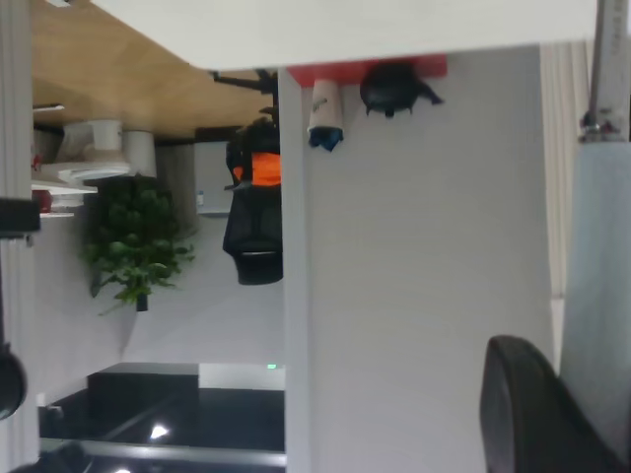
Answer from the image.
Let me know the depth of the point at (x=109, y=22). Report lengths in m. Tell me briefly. Its depth is about 2.56 m.
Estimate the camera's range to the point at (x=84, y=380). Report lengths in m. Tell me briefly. Depth: 5.15 m.
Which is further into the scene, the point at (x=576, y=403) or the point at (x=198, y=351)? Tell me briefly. Probably the point at (x=198, y=351).
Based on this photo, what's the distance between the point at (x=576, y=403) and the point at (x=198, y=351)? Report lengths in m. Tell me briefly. Straight line: 5.00 m.
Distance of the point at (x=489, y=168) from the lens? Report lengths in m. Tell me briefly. Estimated at 1.42 m.
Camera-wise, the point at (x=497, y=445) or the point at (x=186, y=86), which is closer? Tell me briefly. That would be the point at (x=497, y=445).
